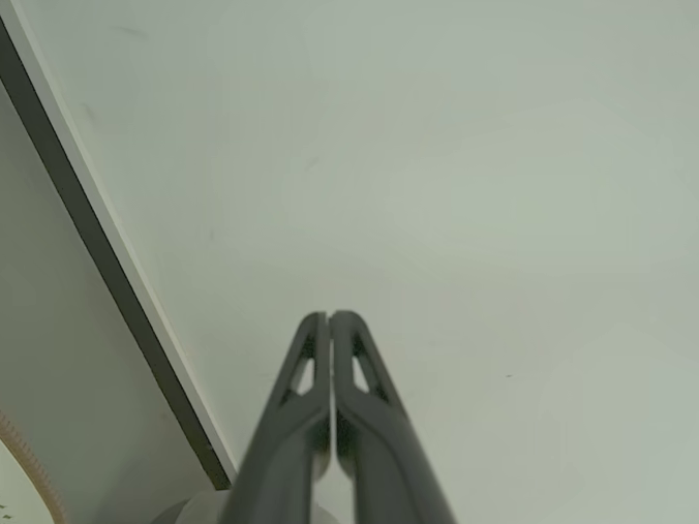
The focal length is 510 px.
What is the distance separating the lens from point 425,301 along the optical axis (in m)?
0.76

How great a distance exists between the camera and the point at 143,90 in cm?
63.8

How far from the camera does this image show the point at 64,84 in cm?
63.9

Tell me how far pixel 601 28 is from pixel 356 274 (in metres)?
0.42

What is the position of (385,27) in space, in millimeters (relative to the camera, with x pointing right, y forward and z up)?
(41, 593, 270)

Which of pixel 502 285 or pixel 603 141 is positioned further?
pixel 502 285

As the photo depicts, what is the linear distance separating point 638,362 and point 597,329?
0.316 ft

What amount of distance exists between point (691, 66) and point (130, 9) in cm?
65.7

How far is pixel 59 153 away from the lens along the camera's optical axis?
675 mm

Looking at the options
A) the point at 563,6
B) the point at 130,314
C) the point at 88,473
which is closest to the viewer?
the point at 563,6

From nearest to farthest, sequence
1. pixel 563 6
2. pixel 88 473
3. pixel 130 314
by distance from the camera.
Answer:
1. pixel 563 6
2. pixel 88 473
3. pixel 130 314

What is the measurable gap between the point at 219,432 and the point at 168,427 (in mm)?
98

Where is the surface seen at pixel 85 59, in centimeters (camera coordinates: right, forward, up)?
(-33.4, 62.3, 25.7)

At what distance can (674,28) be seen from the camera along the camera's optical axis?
1.900ft

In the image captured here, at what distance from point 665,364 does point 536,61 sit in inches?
20.05

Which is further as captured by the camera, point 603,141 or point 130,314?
point 130,314

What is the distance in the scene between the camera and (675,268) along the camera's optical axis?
71.2 centimetres

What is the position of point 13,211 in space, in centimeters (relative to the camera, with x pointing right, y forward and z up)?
(-43.4, 62.3, 6.6)

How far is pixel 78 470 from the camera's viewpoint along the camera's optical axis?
2.124 ft

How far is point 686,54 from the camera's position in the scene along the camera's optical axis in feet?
1.94

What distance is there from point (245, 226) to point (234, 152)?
0.11 m

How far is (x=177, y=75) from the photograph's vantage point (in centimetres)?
62.7

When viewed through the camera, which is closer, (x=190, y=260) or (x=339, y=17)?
(x=339, y=17)
